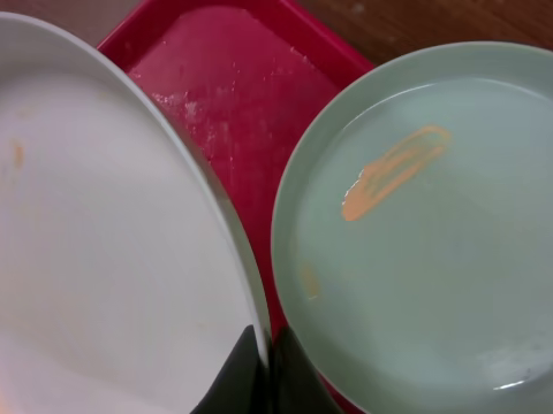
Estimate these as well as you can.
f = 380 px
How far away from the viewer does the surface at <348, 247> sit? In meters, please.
I'd say 0.201 meters.
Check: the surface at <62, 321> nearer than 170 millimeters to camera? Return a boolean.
true
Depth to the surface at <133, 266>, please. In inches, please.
About 4.9 inches from the camera.
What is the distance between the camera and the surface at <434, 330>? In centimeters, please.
Somewhere near 19.6 centimeters.
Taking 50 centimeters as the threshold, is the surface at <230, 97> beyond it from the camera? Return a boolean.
false
